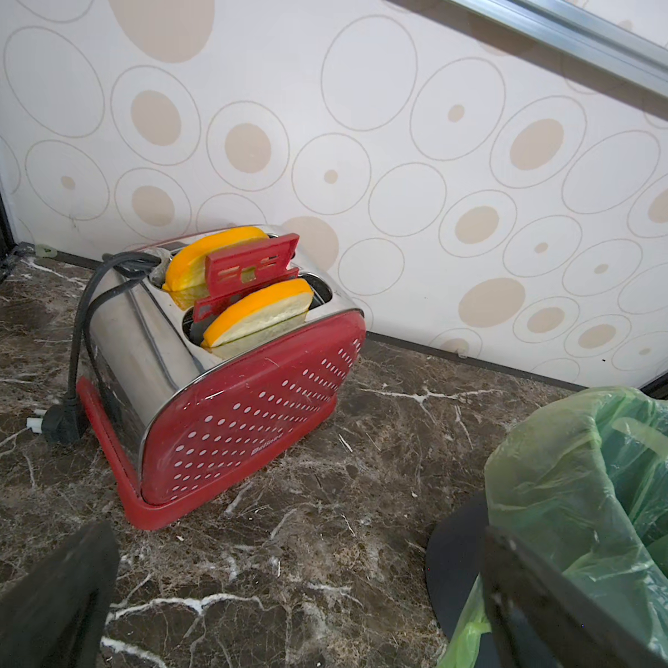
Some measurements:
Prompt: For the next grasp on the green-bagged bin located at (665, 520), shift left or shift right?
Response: Right.

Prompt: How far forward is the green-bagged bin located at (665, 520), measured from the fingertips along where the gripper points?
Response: 0.168 m.

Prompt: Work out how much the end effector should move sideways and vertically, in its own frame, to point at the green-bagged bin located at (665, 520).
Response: 0.340 m to the right; 0.208 m down.

